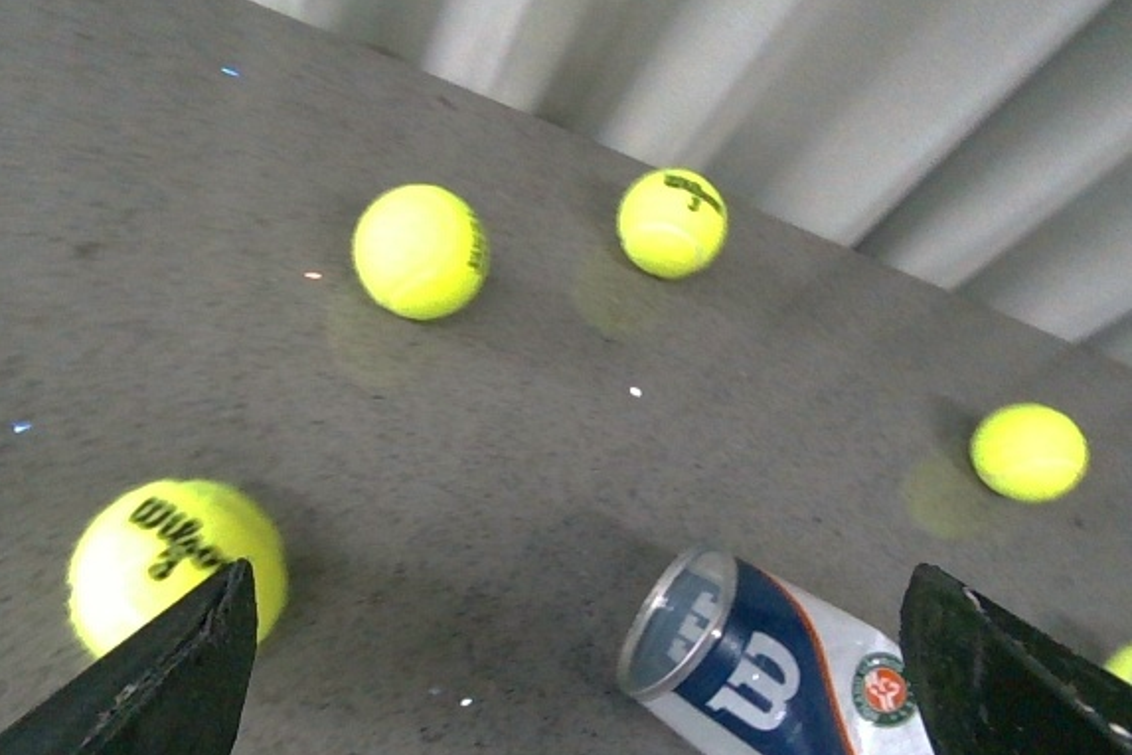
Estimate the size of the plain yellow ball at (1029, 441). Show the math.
Real span ≈ 6.7 cm
Edge pixels: (1029, 404), (1029, 501)
Span in the image = 501 − 404 = 97 px
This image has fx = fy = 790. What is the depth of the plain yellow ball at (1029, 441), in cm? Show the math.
Distance from the camera = focal length × real span / span in the image = 790 × 6.7 / 97 = 54.6 cm
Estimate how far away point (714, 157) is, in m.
0.618
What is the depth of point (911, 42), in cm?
53.5
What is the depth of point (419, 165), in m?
0.502
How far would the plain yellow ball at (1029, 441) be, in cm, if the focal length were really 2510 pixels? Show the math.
Distance from the camera = focal length × real span / span in the image = 2510 × 6.7 / 97 = 173.4 cm
